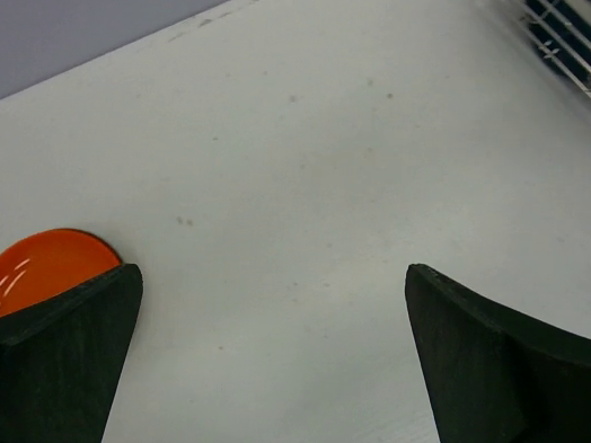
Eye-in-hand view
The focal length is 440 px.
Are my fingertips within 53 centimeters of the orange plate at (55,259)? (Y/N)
Y
